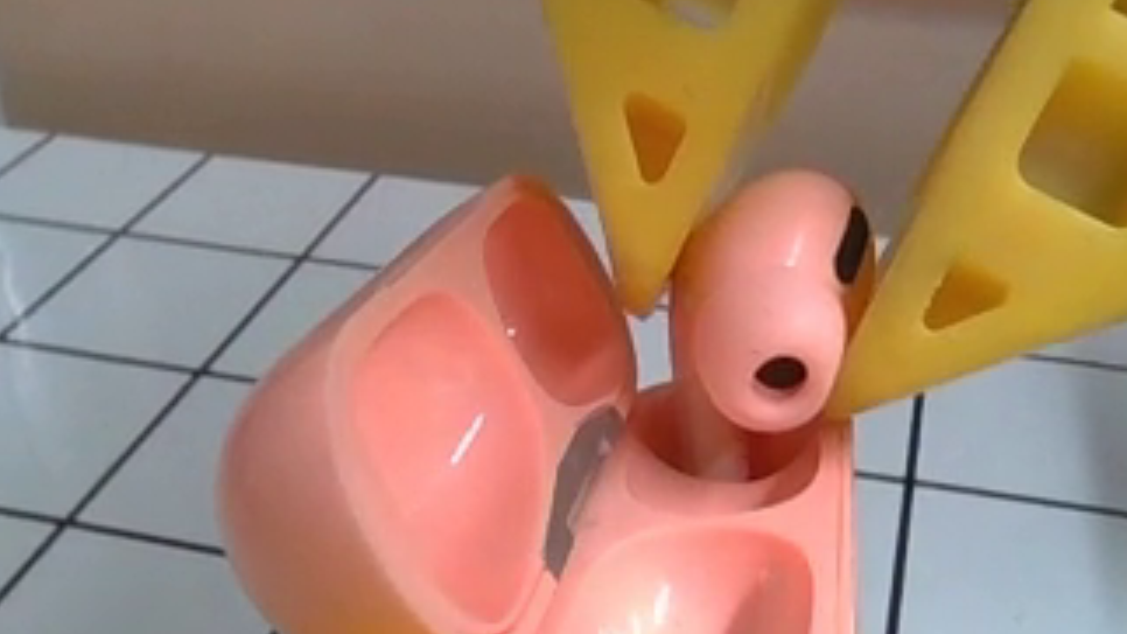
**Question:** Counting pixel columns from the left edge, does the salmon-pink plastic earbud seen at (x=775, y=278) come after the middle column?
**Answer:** yes

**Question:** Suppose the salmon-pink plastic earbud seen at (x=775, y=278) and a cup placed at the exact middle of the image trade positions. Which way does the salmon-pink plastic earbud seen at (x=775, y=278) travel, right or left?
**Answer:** left

